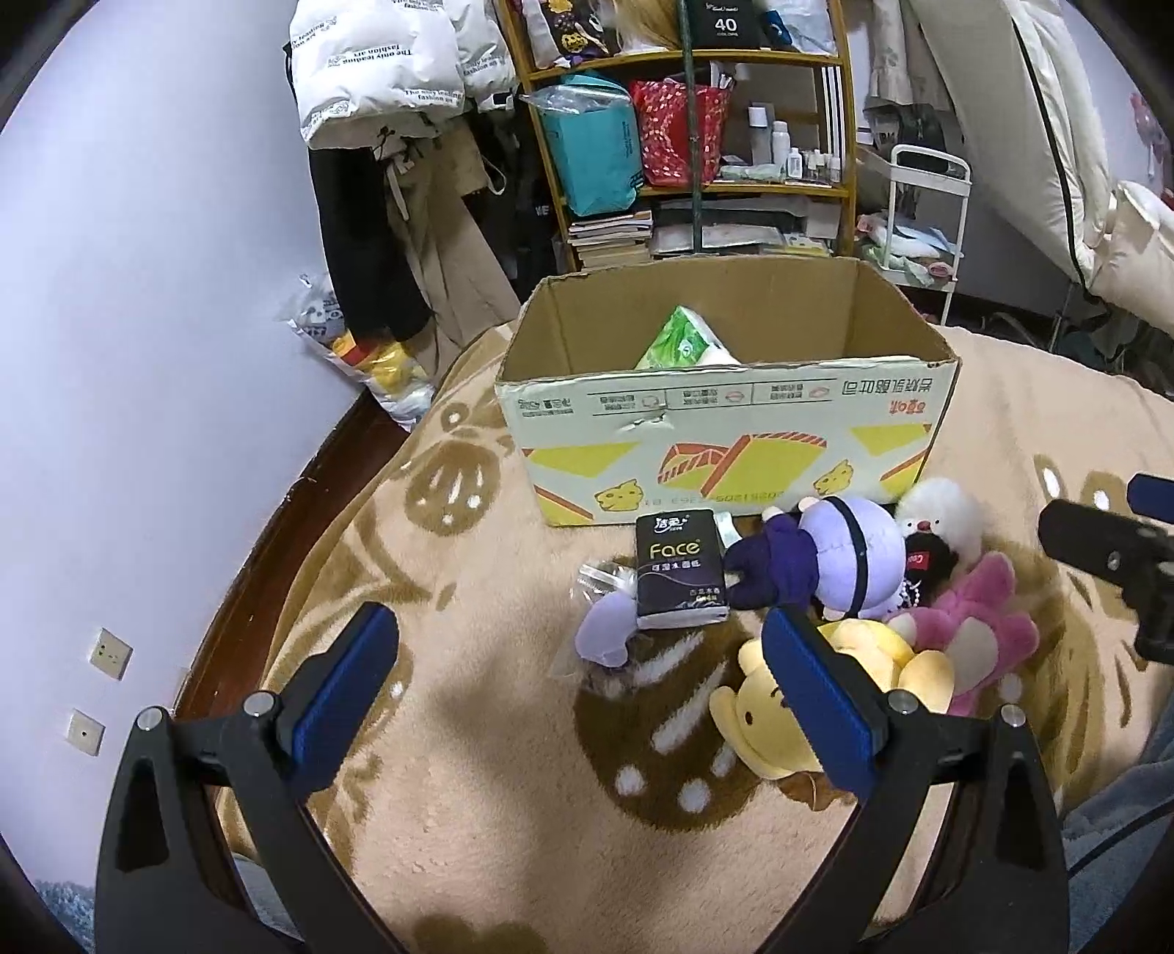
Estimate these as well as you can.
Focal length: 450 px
(1) 3cm: is the black tissue pack near x=679, y=551 wider than that?
Solution: yes
(2) Compare the depth of the cardboard box and the black tissue pack near x=679, y=551. Which is farther? Reply in plain English.
Solution: The black tissue pack is the farther one.
